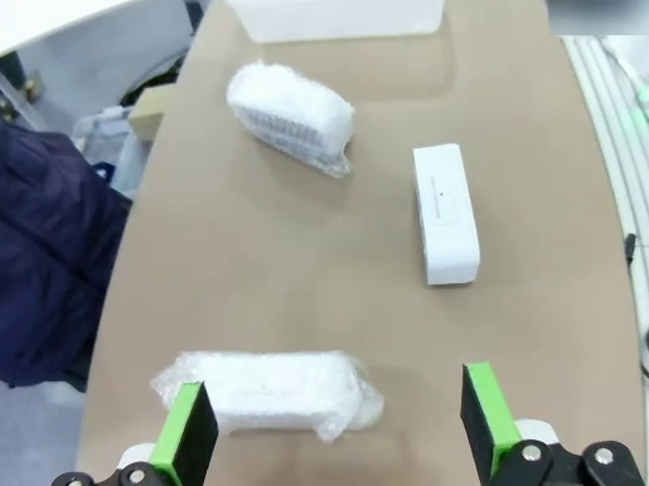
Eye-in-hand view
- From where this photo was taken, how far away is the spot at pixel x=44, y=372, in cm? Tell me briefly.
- Maybe 62.8 centimetres.
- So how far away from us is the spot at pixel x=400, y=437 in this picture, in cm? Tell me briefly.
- Depth: 39.2 centimetres.
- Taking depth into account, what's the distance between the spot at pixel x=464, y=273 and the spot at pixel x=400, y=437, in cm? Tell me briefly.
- ~16.4 centimetres
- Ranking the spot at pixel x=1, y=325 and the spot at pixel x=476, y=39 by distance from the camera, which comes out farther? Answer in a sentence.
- The spot at pixel x=476, y=39, it's more distant.
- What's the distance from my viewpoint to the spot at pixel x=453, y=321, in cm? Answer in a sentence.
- That's 43.5 centimetres.
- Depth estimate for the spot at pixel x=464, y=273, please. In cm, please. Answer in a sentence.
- It's 41.3 centimetres away.
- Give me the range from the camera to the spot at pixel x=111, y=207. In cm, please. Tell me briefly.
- Roughly 69.4 centimetres.
